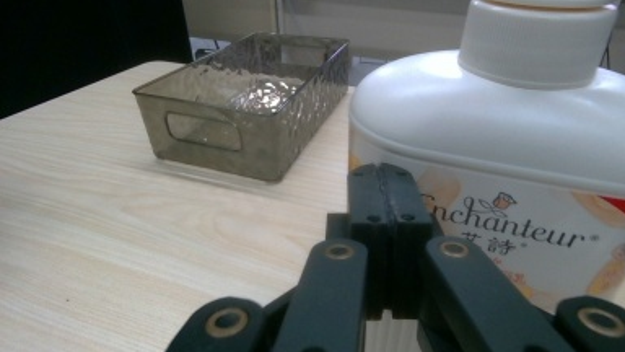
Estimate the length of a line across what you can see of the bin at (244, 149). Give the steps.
Real size ≈ 22.8 cm
Edge pixels: (135, 98), (333, 112)
Apparent size = √((333 - 135)² + (112 - 98)²) = 198 px
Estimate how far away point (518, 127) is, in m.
0.100
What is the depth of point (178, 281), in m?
0.258
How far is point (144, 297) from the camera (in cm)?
24.6
